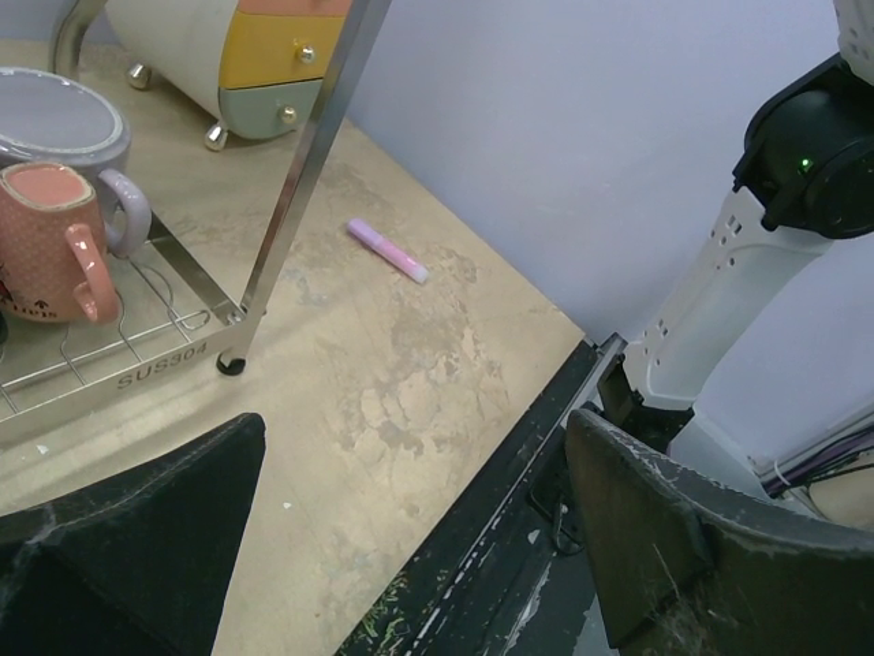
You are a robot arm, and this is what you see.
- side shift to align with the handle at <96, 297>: Left: 20.8 centimetres.
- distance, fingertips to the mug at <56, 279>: 30.4 centimetres.
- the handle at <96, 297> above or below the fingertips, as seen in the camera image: Above.
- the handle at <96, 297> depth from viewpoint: 32.8 centimetres.
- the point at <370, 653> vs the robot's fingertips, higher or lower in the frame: Lower.
